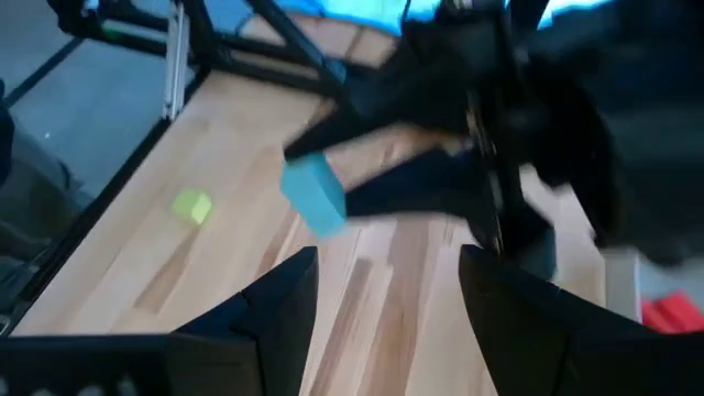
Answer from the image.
(1) Would you agree or disagree that, from the camera's view, the yellow-green block at (191, 204) is not on the gripper's left?
Options: agree | disagree
Solution: disagree
(2) Were both items moved onto the same ray from the camera without changing their distances, which would be the occluder, the yellow-green block at (191, 204) or the teal block at (311, 187)?
Options: the yellow-green block | the teal block
Solution: the teal block
(3) In a mirrored copy of the camera image, which side of the teal block at (311, 187) would the yellow-green block at (191, 204) appear on: right or left?
Options: right | left
Solution: right
(4) Would the teal block at (311, 187) need a longer hook than the yellow-green block at (191, 204) to pull it in to the camera?
Options: yes | no
Solution: no
